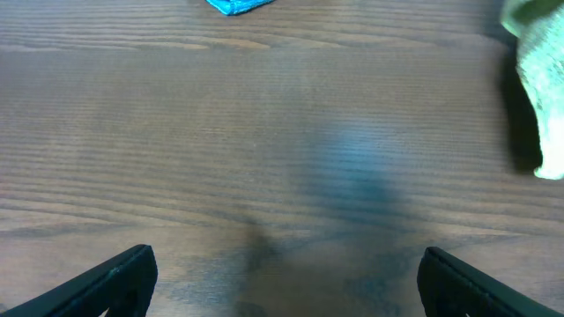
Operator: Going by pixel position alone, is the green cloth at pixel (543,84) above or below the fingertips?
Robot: above
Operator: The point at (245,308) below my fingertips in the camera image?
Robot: yes
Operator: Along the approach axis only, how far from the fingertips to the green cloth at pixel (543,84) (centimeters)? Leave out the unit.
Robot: 12.2
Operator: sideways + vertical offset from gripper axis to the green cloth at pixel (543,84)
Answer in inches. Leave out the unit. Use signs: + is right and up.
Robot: [+6.8, +1.3]
